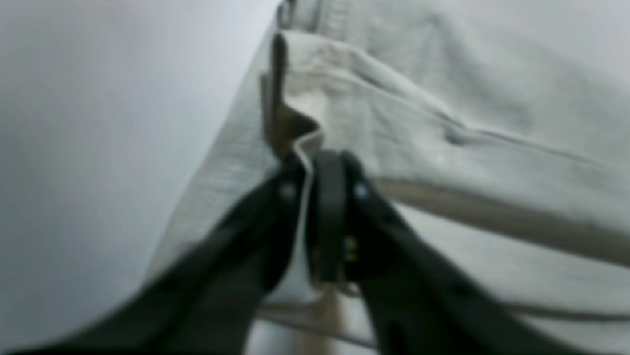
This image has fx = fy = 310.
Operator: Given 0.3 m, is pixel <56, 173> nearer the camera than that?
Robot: yes
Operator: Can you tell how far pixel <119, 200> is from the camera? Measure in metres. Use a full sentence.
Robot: The photo places pixel <119, 200> at a depth of 0.112 m.
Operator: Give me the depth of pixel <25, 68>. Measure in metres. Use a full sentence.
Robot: The camera sees pixel <25, 68> at a depth of 0.105 m.
